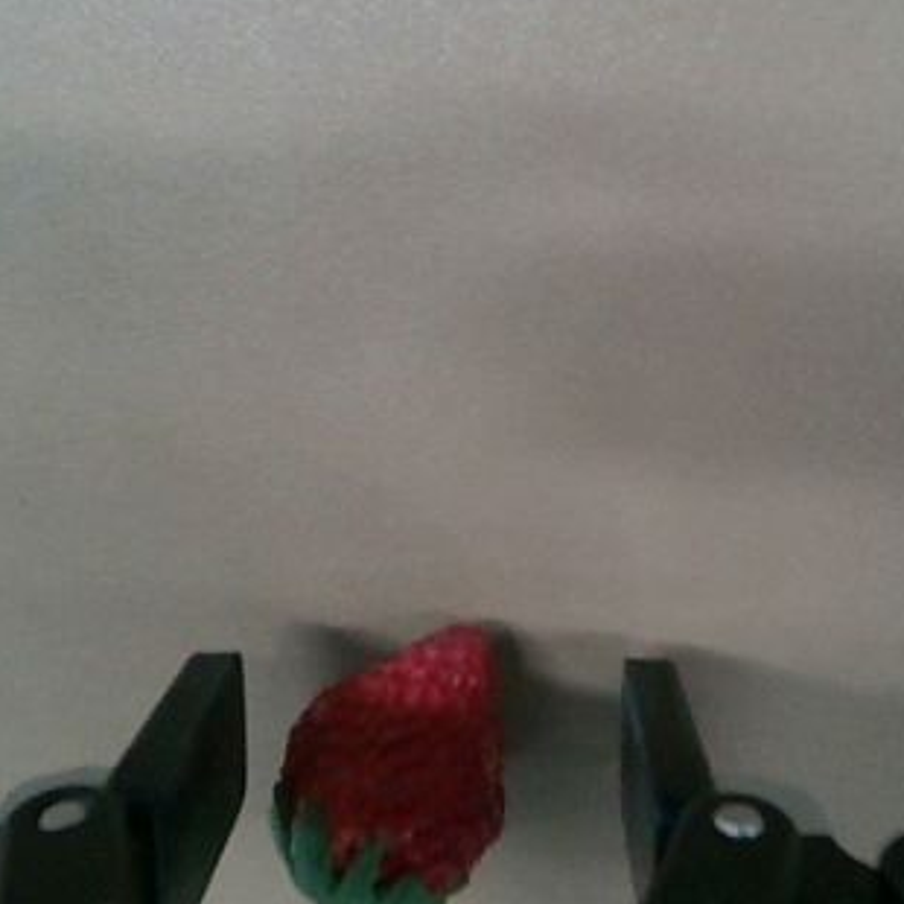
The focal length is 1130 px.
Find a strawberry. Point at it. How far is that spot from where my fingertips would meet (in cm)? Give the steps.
Where the fingertips would meet: at (437, 715), depth ≈ 16.4 cm
Strawberry: at (392, 788), depth ≈ 14.4 cm
Ahead = object depth - fingertip depth = 14.4 - 16.4 = -2.0 cm
Right of the fingertips ≈ -0.5 cm
Down from the fingertips ≈ 0.2 cm
Distance = sqrt(ahead^2 + right^2 + down^2) = sqrt((-2.0)^2 + (-0.5)^2 + 0.2^2) = 2.1 cm
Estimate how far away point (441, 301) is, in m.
0.157
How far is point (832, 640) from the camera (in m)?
0.156
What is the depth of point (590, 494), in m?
0.158
